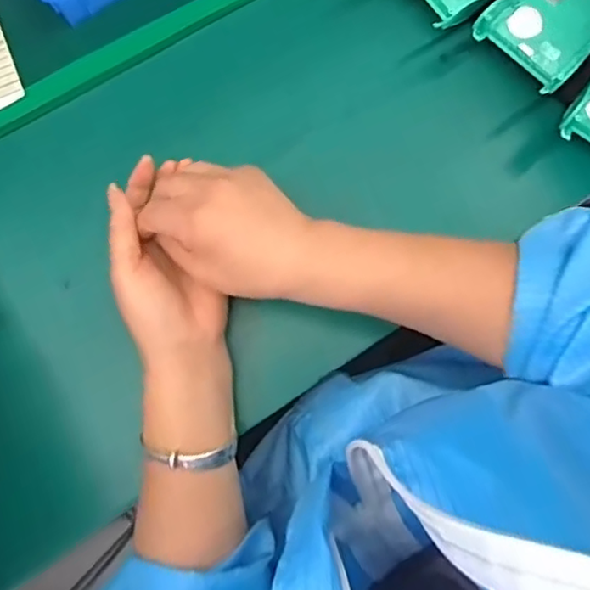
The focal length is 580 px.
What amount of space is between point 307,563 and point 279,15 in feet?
1.36

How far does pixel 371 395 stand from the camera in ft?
1.46

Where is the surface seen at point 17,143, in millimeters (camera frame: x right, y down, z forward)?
(-214, -119, 429)

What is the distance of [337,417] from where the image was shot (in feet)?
1.47

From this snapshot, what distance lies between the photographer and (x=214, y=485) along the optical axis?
39.6 centimetres

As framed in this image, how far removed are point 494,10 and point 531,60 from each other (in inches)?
2.07

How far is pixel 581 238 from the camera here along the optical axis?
36.4 cm

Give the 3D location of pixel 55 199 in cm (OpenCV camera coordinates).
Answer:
(-18.8, -7.9, 45.0)

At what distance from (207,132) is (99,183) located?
0.10 metres

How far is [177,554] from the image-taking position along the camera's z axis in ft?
1.25

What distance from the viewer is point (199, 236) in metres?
0.36

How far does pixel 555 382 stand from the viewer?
1.160 feet

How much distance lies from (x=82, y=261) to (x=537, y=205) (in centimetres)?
38.6

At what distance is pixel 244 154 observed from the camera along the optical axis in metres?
0.52

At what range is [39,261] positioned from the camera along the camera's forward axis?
451mm

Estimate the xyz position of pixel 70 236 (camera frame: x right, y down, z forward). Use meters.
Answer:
(-0.176, -0.051, 0.457)
